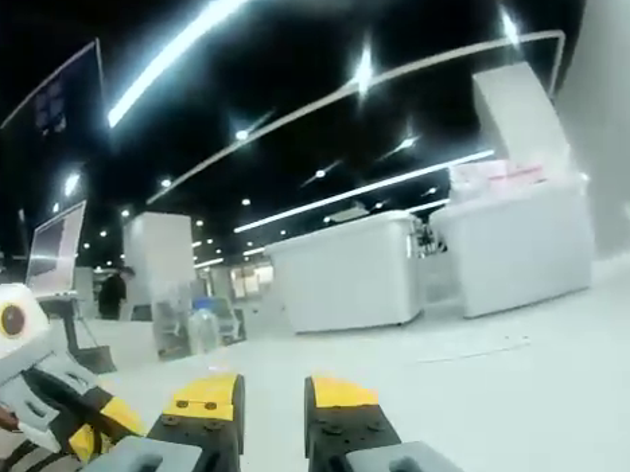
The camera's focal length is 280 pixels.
> The point at (288, 215): how much farther than the point at (403, 303)?
Approximately 4.48 m
> Camera-to-point at (218, 367) range?
Approximately 0.51 m
> Can you tell how far the point at (444, 102) is from the camera?
Approximately 3.18 m
> So how far away from us is the point at (354, 42) in this picture?
Approximately 2.25 m
